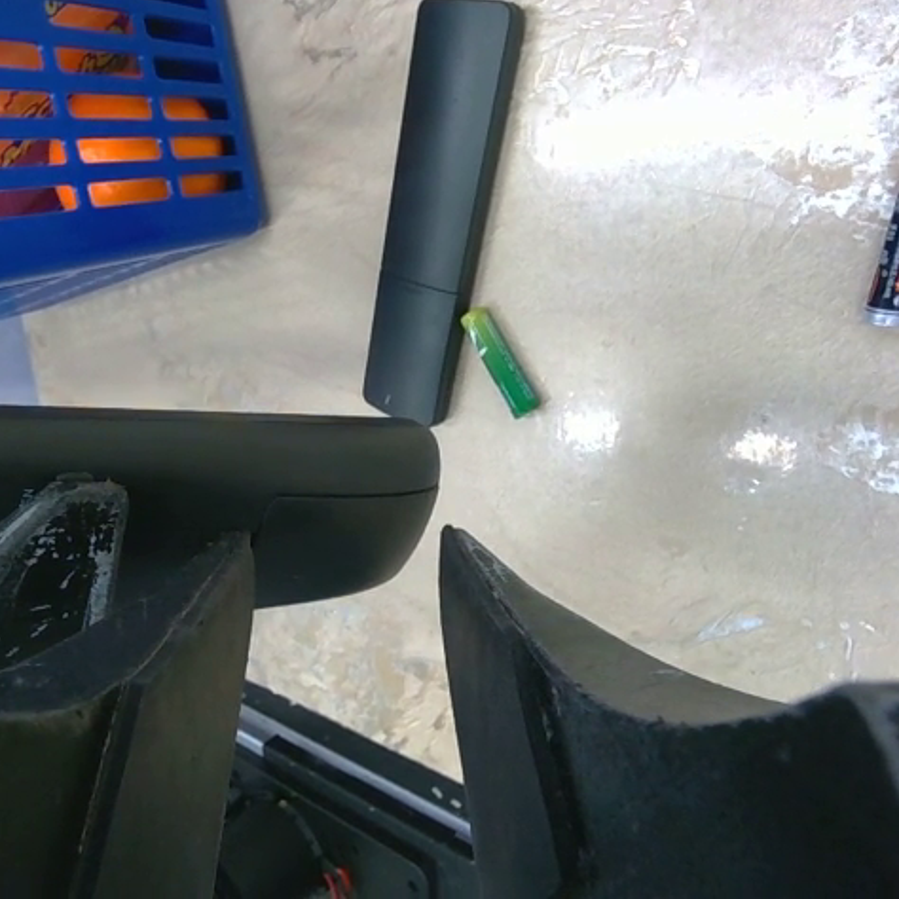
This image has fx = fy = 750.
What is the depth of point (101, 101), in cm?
27.2
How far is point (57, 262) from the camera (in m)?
0.26
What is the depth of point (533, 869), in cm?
7.4
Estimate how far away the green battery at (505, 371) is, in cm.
27.3
